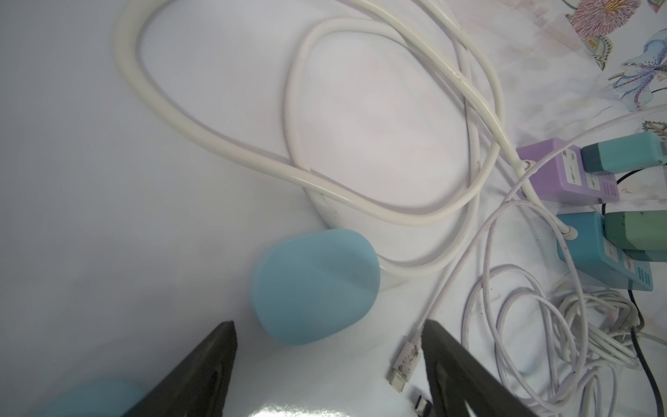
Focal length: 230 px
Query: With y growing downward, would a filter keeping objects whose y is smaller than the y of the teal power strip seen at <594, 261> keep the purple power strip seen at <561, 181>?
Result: yes
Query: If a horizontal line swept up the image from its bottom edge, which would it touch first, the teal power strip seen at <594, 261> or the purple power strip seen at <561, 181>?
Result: the teal power strip
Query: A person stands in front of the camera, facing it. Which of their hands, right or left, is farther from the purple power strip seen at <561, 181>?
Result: right
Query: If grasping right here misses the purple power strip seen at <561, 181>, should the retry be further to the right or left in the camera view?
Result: right
